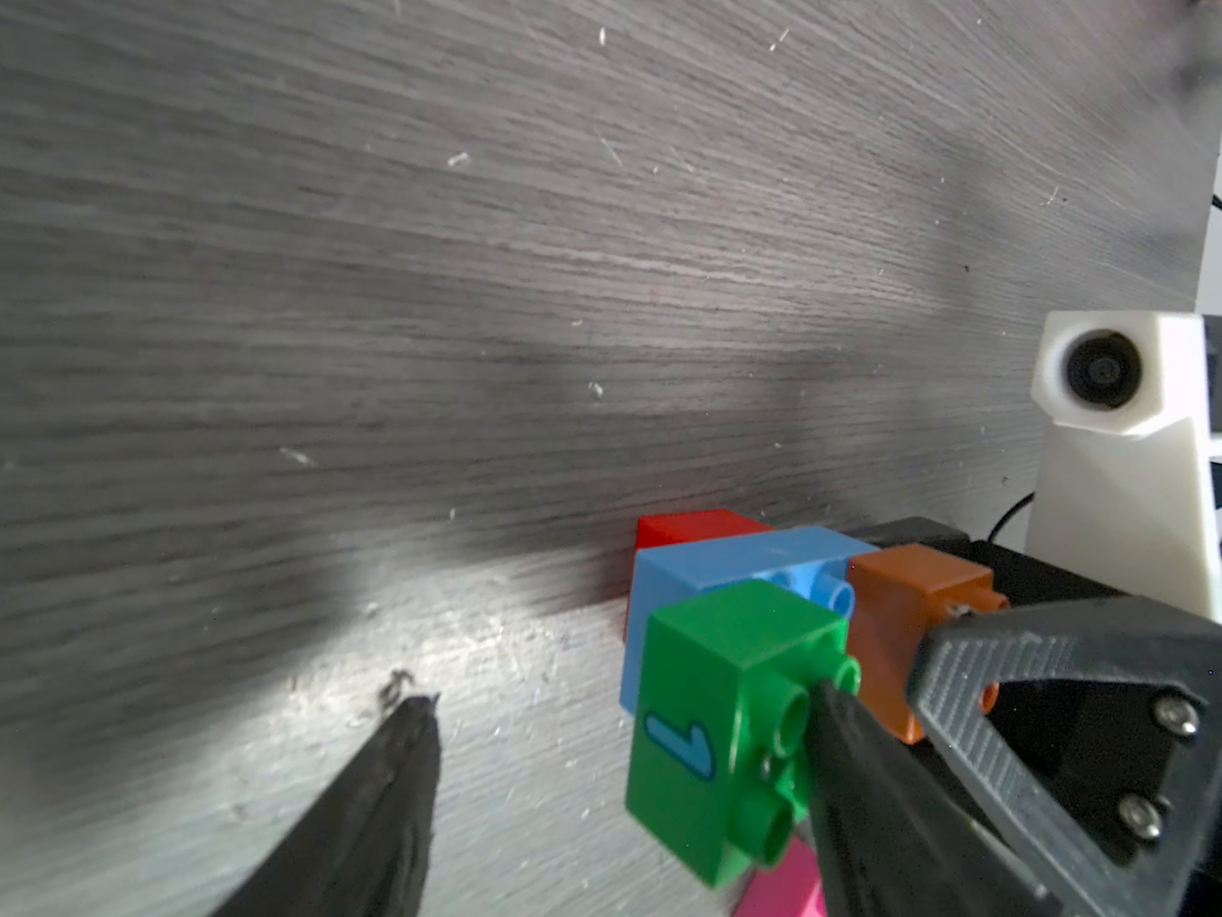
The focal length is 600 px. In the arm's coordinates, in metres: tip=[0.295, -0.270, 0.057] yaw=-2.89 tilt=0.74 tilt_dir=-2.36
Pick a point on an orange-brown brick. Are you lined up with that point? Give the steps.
Orange-brown brick: at (903, 617)
Where the gripper would land if lowered vertically: (616, 730)
Offset right in the picture ≈ 0.063 m
Offset up in the picture ≈ 0.003 m
Picture right, in the arm's axes = (cos(yaw), sin(yaw)) = (cos(-2.89), sin(-2.89)) = (-0.969, -0.249)
Picture up, in the arm's axes = (-sin(yaw), cos(yaw)) = (0.249, -0.969)
Move = offset right × picture right + offset up × picture up = 0.063 × (-0.969, -0.249) + 0.003 × (0.249, -0.969) = (-0.060, -0.019) m
Goal = tip + move = (0.295, -0.270) + (-0.060, -0.019) = (0.235, -0.289) m
Distance to move = √((-0.060)² + (-0.019)²) = 0.063 m
Lined up (within 0.02 m)? 0.063 ≥ 0.02, so no
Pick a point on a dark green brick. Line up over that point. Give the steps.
Dark green brick: at (726, 711)
Where the gripper would land if lowered vertically: (616, 730)
Offset right in the picture ≈ 0.003 m
Offset up in the picture ≈ 0.012 m
Picture right, in the arm's axes = (cos(yaw), sin(yaw)) = (cos(-2.89), sin(-2.89)) = (-0.969, -0.249)
Picture up, in the arm's axes = (-sin(yaw), cos(yaw)) = (0.249, -0.969)
Move = offset right × picture right + offset up × picture up = 0.003 × (-0.969, -0.249) + 0.012 × (0.249, -0.969) = (0.000, -0.012) m
Goal = tip + move = (0.295, -0.270) + (0.000, -0.012) = (0.295, -0.282) m
Distance to move = √(0.000² + (-0.012)²) = 0.012 m
Lined up before moving (within 0.02 m)? 0.012 < 0.02, so yes
